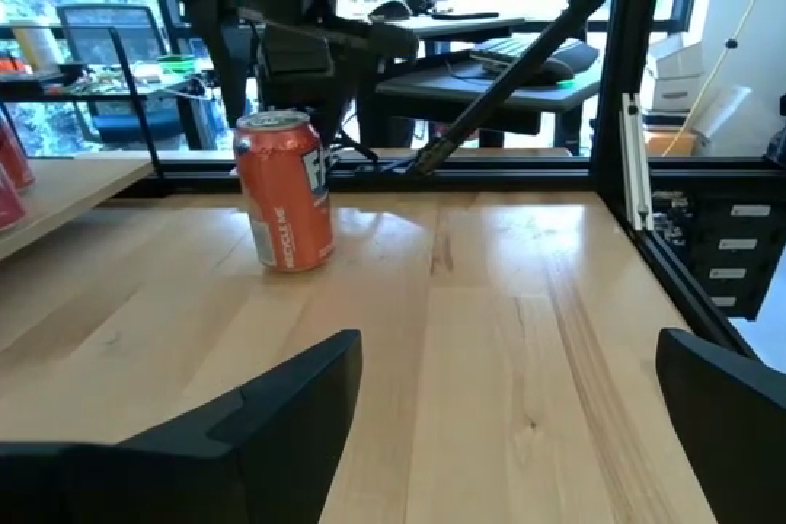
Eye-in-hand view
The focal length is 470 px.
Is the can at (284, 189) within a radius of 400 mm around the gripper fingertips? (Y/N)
Y

